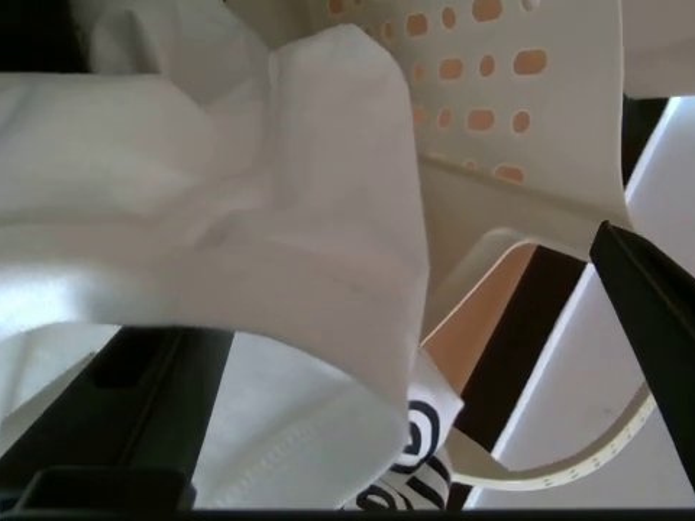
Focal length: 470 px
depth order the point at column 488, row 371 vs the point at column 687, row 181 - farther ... The point at column 488, row 371
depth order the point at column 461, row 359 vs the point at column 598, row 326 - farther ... The point at column 461, row 359
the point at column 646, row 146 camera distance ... 64.0 cm
